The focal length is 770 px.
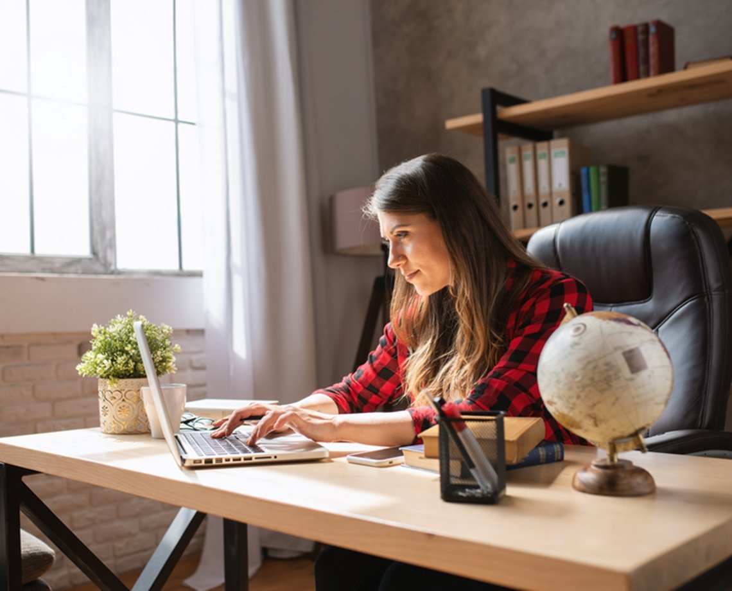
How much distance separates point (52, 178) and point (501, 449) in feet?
7.35

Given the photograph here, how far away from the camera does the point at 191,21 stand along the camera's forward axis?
3000 millimetres

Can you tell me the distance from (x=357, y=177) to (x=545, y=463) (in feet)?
8.29

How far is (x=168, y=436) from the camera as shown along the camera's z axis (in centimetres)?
111

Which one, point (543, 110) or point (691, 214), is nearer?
point (691, 214)

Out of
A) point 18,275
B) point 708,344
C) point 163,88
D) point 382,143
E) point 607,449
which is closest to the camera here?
point 607,449

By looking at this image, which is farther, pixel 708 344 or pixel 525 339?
pixel 708 344

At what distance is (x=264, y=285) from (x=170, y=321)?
37 centimetres

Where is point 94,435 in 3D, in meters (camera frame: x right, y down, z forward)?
(-0.52, 0.27, 1.47)

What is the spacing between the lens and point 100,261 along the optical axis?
2740 mm

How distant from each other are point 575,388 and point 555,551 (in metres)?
0.23

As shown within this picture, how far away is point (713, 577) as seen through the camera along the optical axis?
719 mm

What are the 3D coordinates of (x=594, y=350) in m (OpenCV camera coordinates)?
(0.24, 0.06, 0.82)

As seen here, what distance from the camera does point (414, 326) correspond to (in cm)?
167

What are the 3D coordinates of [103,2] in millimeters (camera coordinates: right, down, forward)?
(-951, -1060, 2785)

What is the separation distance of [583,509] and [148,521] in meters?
2.22

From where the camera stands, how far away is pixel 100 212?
9.02ft

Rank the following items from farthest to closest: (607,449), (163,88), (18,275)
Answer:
(163,88)
(18,275)
(607,449)

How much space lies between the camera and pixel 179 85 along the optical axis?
3.04 m

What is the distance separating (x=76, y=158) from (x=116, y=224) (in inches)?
10.5

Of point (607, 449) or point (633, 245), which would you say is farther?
point (633, 245)

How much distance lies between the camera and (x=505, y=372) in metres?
1.28

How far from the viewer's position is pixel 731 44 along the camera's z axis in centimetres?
259
